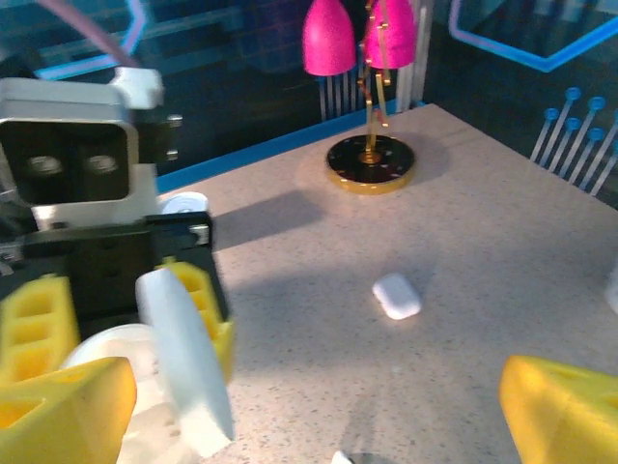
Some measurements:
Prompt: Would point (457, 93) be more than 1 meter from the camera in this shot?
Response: No.

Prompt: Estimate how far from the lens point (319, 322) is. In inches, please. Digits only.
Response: 17.8

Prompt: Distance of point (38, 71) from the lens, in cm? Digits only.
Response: 54.0

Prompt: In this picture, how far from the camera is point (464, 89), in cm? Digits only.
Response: 72.8

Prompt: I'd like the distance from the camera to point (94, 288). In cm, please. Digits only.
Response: 17.2

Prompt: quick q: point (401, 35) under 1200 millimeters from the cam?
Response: Yes.

